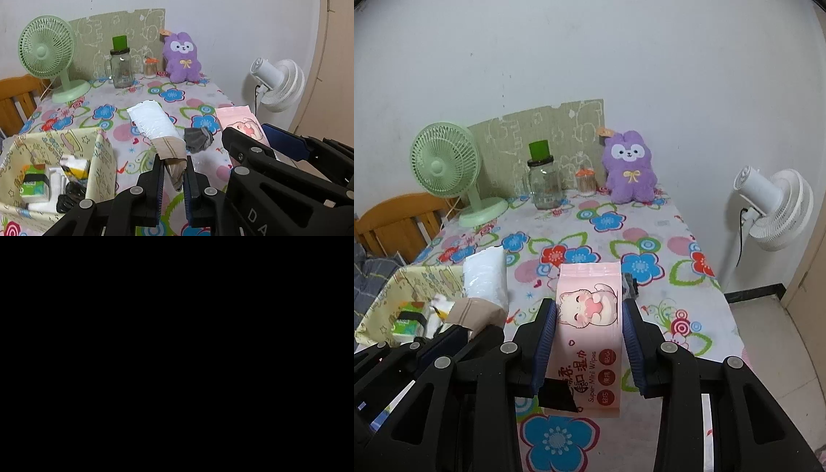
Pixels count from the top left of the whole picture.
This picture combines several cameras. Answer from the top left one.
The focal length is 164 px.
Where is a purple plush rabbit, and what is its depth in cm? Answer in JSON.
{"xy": [183, 58], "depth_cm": 58.5}
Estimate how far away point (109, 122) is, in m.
0.415
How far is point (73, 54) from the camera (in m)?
0.432
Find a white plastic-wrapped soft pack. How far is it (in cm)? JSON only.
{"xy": [154, 122], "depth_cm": 13.5}
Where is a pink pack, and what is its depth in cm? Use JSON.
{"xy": [239, 120], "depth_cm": 14.5}
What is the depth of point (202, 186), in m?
0.080
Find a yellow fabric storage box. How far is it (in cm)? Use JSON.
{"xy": [101, 156], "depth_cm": 21.1}
